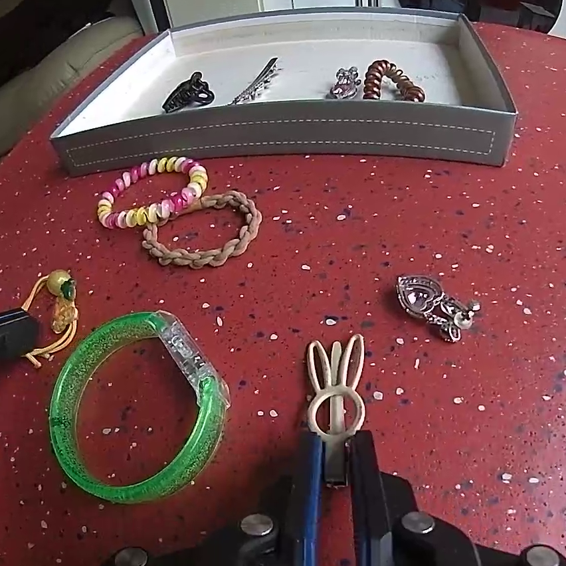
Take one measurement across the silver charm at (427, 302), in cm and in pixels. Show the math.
Physical size: about 3.3 cm
Edges: (396, 286), (471, 326)
Apparent size = sqrt((471 - 396)^2 + (326 - 286)^2) = 85 px
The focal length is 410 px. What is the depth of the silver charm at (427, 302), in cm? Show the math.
Distance from the camera = focal length * physical size / apparent size = 410 * 3.3 / 85 = 15.9 cm
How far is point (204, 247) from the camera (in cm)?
18.2
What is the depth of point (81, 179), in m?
0.23
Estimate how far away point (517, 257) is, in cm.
16.9
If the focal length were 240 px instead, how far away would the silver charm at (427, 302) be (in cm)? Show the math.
Distance from the camera = focal length * physical size / apparent size = 240 * 3.3 / 85 = 9.3 cm
